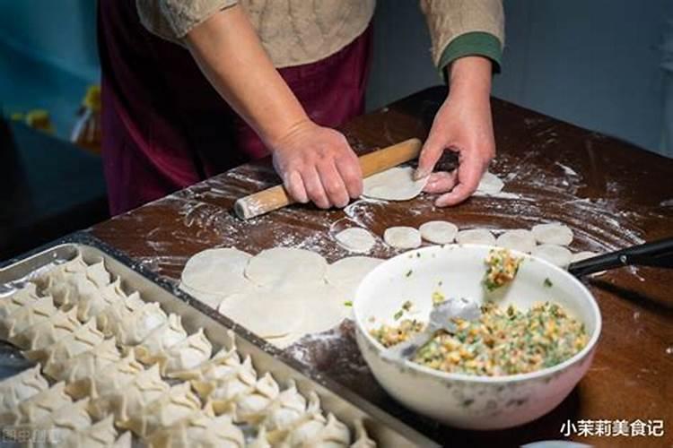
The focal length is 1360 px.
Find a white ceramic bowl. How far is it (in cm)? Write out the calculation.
Location: (467, 388)
Edges: (353, 304), (587, 368)
Size in pixels = sqrt((587 - 353)**2 + (368 - 304)**2) = 243 px
Physical size ~ 23.0 cm
Distance from the camera = focal length * physical size / size in pixels = 1360 * 23.0 / 243 = 128.7 cm
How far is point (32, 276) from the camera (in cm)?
149.4
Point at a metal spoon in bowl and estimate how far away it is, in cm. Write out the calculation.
Location: (434, 326)
Edges: (384, 358), (474, 300)
Size in pixels = sqrt((474 - 384)**2 + (358 - 300)**2) = 107 px
Physical size ~ 10.3 cm
Distance from the camera = focal length * physical size / size in pixels = 1360 * 10.3 / 107 = 130.9 cm
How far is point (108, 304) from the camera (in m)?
1.415
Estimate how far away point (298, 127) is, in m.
1.667
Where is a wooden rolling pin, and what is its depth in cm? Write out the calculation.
Location: (366, 164)
Edges: (235, 211), (420, 146)
Size in pixels = sqrt((420 - 235)**2 + (211 - 146)**2) = 196 px
Physical size ~ 24.8 cm
Distance from the camera = focal length * physical size / size in pixels = 1360 * 24.8 / 196 = 172.1 cm
